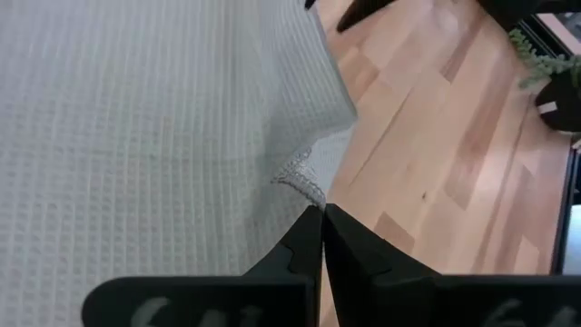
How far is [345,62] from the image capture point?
33.2cm

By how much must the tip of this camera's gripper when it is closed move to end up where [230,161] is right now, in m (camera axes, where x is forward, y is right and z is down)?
(0.135, -0.063, -0.024)

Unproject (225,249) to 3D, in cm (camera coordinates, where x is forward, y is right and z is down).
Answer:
(22.3, -5.1, 6.3)

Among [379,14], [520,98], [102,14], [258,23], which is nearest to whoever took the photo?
[102,14]

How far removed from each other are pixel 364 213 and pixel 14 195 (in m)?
0.265

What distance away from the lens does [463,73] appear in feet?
1.362

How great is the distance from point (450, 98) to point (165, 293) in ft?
1.408

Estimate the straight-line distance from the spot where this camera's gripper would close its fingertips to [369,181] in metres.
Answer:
0.196

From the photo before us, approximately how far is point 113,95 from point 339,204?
0.208 m

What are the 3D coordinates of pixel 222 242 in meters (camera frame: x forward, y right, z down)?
(0.224, -0.054, 0.057)

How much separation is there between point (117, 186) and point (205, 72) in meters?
0.121

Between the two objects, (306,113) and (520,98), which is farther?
(520,98)

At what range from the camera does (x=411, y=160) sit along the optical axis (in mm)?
326

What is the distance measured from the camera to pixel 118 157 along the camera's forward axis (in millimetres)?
214

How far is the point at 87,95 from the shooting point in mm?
218

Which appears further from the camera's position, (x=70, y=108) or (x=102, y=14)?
(x=102, y=14)

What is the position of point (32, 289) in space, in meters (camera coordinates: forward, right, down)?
(0.175, -0.156, 0.073)

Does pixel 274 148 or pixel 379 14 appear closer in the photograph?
pixel 274 148

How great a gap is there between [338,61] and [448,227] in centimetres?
21.8

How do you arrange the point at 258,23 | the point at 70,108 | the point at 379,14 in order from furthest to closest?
the point at 379,14, the point at 258,23, the point at 70,108

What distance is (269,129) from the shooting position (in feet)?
0.874

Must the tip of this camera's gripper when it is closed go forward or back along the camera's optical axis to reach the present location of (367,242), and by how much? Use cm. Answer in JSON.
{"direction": "back", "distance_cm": 3.7}

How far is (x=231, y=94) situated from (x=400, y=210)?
0.659 feet

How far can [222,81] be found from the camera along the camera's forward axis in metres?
0.265

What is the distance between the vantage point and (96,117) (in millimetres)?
215

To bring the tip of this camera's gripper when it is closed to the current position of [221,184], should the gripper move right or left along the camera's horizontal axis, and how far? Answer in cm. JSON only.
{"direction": "left", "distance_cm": 6.8}

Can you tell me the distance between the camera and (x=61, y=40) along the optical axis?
8.74 inches
